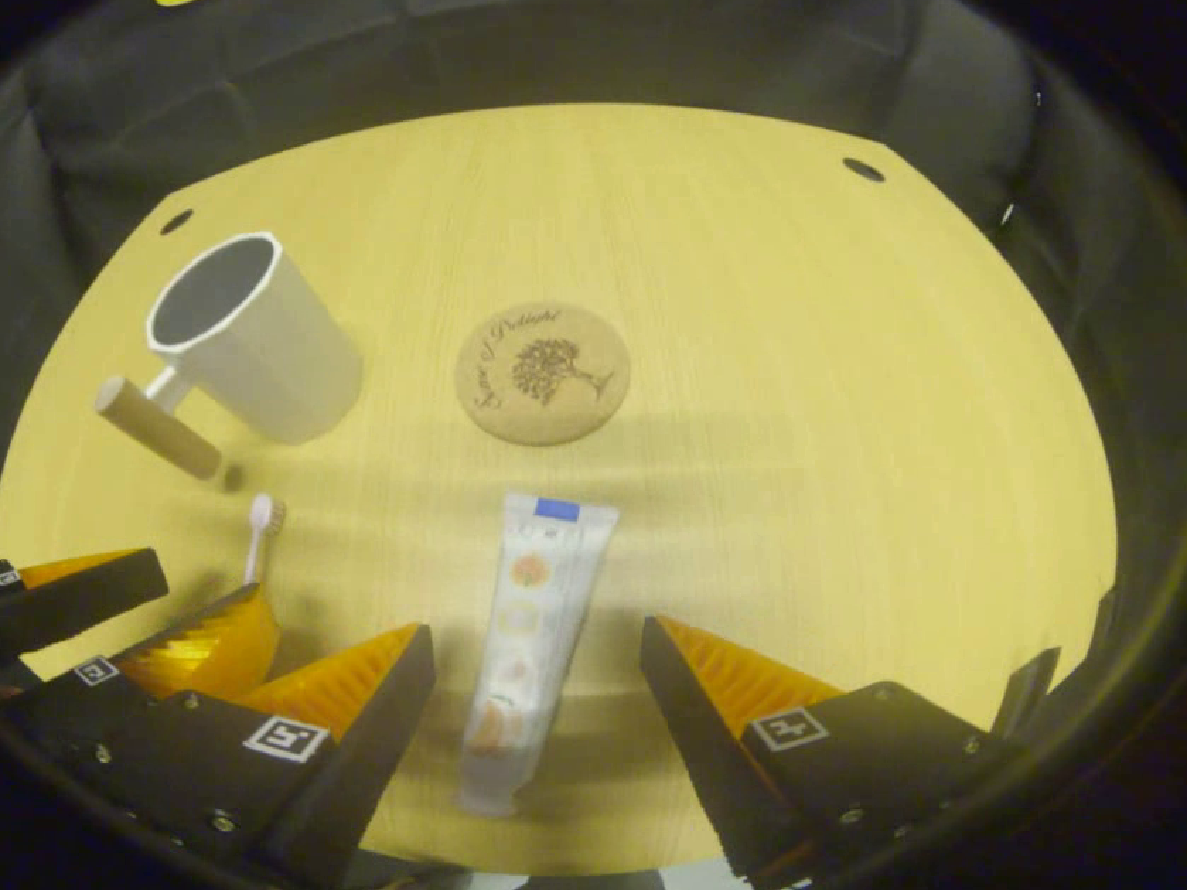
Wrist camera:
> If you slide a card upward over the picture from the bottom, which of the toothpaste or the cup disappears later?
The cup.
> Is it wrong to say the toothpaste isn't to the left of the cup?
No.
> Someone behind the camera has a finger on the cup. Should I tell them to slide it left or right to reach the toothpaste?
Right.
